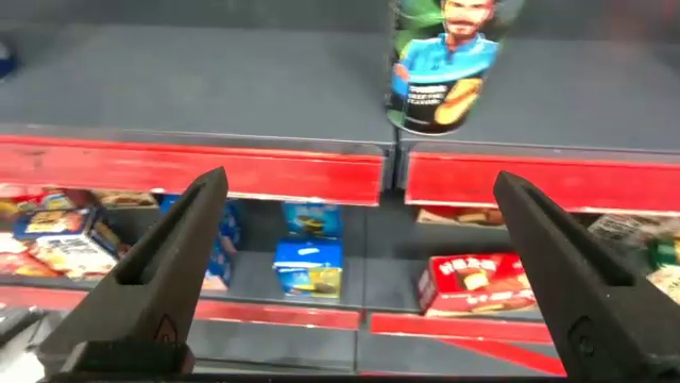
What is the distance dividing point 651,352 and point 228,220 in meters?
0.576

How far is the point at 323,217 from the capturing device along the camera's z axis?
579 mm

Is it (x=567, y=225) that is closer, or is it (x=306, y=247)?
(x=567, y=225)

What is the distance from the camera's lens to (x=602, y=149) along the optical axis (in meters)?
0.251

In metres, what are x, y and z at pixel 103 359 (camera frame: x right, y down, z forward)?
(-0.041, 0.029, 0.060)

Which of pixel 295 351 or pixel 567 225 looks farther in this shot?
pixel 295 351

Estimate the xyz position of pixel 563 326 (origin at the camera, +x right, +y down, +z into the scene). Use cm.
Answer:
(5.7, 3.4, 8.6)

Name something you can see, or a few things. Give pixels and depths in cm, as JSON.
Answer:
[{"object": "green can", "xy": [441, 64], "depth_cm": 21.5}, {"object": "packets", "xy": [308, 266], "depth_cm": 49.1}]

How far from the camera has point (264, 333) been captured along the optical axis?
803 millimetres

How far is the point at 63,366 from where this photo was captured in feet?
0.199

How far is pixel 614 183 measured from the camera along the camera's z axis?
25.5 cm

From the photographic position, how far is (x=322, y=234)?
0.613m

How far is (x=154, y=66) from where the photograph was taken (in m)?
0.298

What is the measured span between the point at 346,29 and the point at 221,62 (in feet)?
0.401

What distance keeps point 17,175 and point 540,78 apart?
1.408ft

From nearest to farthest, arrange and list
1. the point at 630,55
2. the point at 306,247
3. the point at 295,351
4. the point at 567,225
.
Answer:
the point at 567,225
the point at 630,55
the point at 306,247
the point at 295,351

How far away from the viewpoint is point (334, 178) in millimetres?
263

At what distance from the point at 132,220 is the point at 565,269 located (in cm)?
70.2
